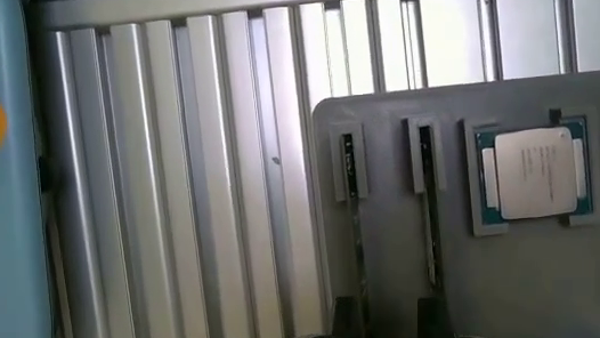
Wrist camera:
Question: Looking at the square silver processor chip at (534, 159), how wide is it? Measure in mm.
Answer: Just about 37 millimeters.

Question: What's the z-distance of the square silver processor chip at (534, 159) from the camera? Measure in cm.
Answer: Maybe 21.4 centimeters.

